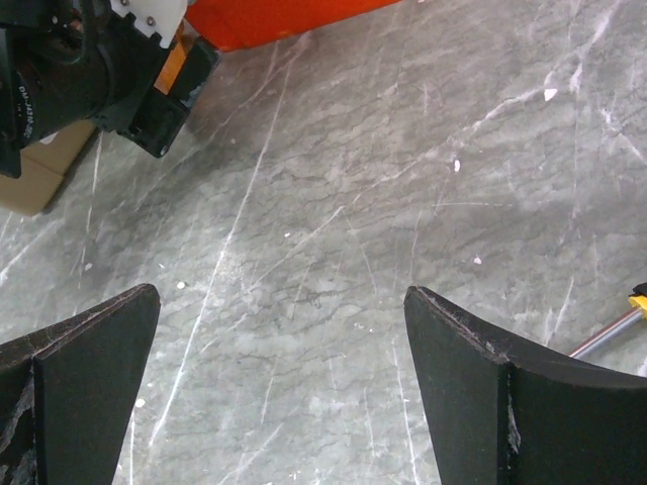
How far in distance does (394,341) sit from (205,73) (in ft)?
0.754

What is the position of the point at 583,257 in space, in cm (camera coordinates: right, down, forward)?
(14.8, 0.8, 25.8)

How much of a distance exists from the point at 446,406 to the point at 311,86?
31.0 centimetres

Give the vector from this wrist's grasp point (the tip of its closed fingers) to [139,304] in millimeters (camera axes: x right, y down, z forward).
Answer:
(-41, 1, -20)

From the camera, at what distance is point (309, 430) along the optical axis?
27.9cm

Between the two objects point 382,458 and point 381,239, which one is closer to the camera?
point 382,458

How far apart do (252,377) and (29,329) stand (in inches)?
9.58

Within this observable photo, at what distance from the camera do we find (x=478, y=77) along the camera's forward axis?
316mm

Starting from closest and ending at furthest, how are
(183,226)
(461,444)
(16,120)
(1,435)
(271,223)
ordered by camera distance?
1. (1,435)
2. (461,444)
3. (16,120)
4. (271,223)
5. (183,226)

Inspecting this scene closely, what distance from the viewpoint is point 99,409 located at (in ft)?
0.338

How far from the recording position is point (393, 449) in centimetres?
25.9

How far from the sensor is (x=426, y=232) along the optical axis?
0.294m

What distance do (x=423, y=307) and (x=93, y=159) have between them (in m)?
0.420

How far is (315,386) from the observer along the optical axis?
0.287m

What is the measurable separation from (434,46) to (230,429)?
12.46 inches

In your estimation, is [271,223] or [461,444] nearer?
[461,444]

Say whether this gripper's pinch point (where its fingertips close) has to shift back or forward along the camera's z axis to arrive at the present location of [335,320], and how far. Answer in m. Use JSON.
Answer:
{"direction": "forward", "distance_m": 0.147}

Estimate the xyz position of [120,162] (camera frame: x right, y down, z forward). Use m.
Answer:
(-0.201, -0.080, 0.422)

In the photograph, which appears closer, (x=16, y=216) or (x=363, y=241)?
(x=363, y=241)

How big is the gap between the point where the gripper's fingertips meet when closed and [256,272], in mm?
184

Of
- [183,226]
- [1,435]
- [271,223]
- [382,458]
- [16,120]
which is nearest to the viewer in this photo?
[1,435]

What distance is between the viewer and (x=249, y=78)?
395 millimetres

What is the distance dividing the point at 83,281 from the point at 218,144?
0.580 feet

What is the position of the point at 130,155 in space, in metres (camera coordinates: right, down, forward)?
(-0.190, -0.086, 0.419)

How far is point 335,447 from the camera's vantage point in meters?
0.271

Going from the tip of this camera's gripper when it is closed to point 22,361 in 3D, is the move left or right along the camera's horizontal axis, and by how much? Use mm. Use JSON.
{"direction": "left", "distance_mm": 41}

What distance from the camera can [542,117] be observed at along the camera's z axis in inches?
11.46
